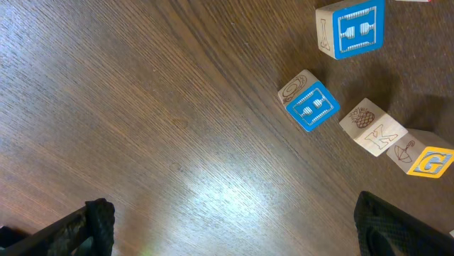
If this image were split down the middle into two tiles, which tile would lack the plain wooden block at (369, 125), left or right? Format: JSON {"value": "left"}
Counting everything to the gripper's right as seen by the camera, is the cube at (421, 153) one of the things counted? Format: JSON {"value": "yes"}
